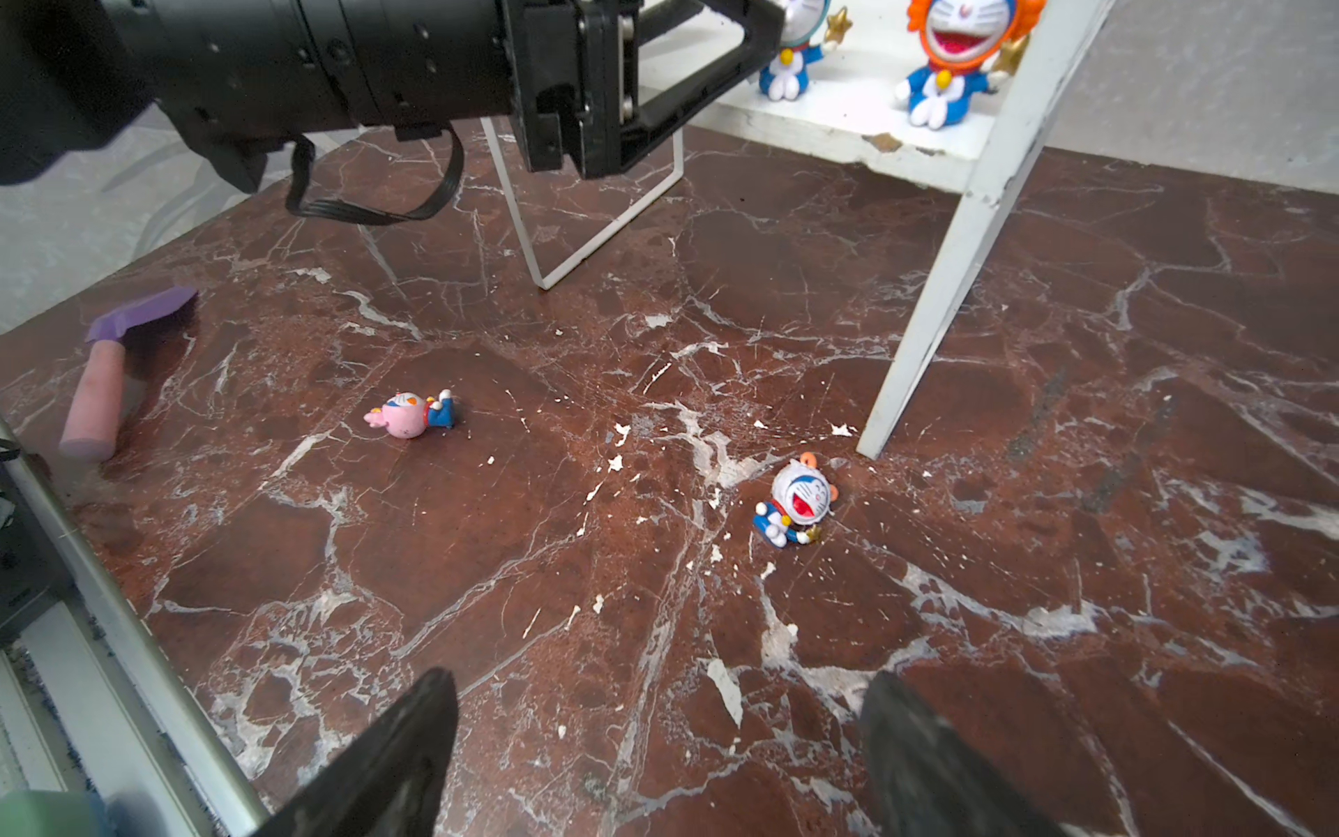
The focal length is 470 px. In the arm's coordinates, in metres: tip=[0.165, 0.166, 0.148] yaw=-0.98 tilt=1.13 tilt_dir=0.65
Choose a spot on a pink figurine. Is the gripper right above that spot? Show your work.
Pink figurine: at (410, 417)
Going straight down, the gripper lands at: (686, 757)
Offset right in the picture ≈ -0.169 m
Offset up in the picture ≈ 0.174 m
Picture right, in the arm's axes = (cos(yaw), sin(yaw)) = (cos(-0.98), sin(-0.98)) = (0.557, -0.830)
Picture up, in the arm's axes = (-sin(yaw), cos(yaw)) = (0.830, 0.557)
Move = offset right * picture right + offset up * picture up = -0.169 * (0.557, -0.830) + 0.174 * (0.830, 0.557) = (0.050, 0.237) m
New position = tip + move = (0.165, 0.166) + (0.050, 0.237) = (0.215, 0.403) m
Distance to move = sqrt(0.050^2 + 0.237^2) = 0.242 m
Lined up (within 0.02 m)? 0.242 >= 0.02, so no
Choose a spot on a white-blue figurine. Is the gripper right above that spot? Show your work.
White-blue figurine: at (797, 499)
Going straight down, the gripper lands at: (686, 757)
Offset right in the picture ≈ 0.064 m
Offset up in the picture ≈ 0.101 m
Picture right, in the arm's axes = (cos(yaw), sin(yaw)) = (cos(-0.98), sin(-0.98)) = (0.557, -0.830)
Picture up, in the arm's axes = (-sin(yaw), cos(yaw)) = (0.830, 0.557)
Move = offset right * picture right + offset up * picture up = 0.064 * (0.557, -0.830) + 0.101 * (0.830, 0.557) = (0.119, 0.003) m
New position = tip + move = (0.165, 0.166) + (0.119, 0.003) = (0.284, 0.169) m
Distance to move = sqrt(0.119^2 + 0.003^2) = 0.119 m
Lined up (within 0.02 m)? 0.119 >= 0.02, so no
